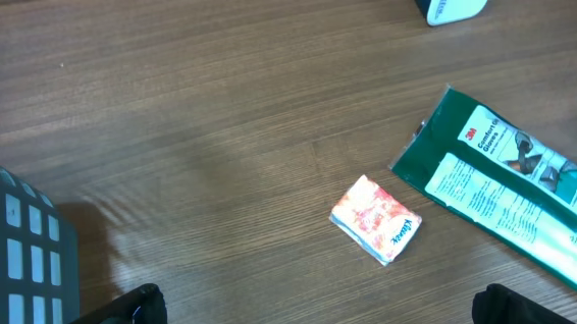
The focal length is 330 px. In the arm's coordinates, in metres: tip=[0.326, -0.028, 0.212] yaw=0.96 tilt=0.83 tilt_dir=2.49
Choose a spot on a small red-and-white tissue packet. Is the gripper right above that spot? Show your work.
Small red-and-white tissue packet: at (370, 215)
Going straight down, the gripper lands at: (312, 309)
Offset right in the picture ~ 0.054 m
Offset up in the picture ~ 0.084 m
Picture right, in the arm's axes = (cos(yaw), sin(yaw)) = (cos(0.96), sin(0.96)) = (0.574, 0.819)
Picture up, in the arm's axes = (-sin(yaw), cos(yaw)) = (-0.819, 0.574)
Move = offset right * picture right + offset up * picture up = 0.054 * (0.574, 0.819) + 0.084 * (-0.819, 0.574) = (-0.038, 0.092) m
Target = tip + move = (0.326, -0.028) + (-0.038, 0.092) = (0.288, 0.064) m
Distance to move = sqrt((-0.038)**2 + 0.092**2) = 0.100 m
Lined up (within 0.02 m)? 0.100 >= 0.02, so no
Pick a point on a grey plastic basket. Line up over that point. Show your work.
Grey plastic basket: at (37, 237)
Going straight down, the gripper lands at: (312, 309)
Offset right in the picture ~ -0.214 m
Offset up in the picture ~ 0.048 m
Picture right, in the arm's axes = (cos(yaw), sin(yaw)) = (cos(0.96), sin(0.96)) = (0.574, 0.819)
Picture up, in the arm's axes = (-sin(yaw), cos(yaw)) = (-0.819, 0.574)
Move = offset right * picture right + offset up * picture up = -0.214 * (0.574, 0.819) + 0.048 * (-0.819, 0.574) = (-0.162, -0.148) m
Target = tip + move = (0.326, -0.028) + (-0.162, -0.148) = (0.164, -0.176) m
Distance to move = sqrt((-0.162)**2 + (-0.148)**2) = 0.219 m
Lined up already (within 0.02 m)? 0.219 >= 0.02, so no
